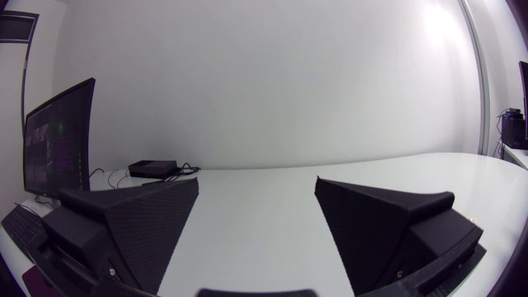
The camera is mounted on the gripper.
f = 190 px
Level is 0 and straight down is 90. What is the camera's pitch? roughly 12°
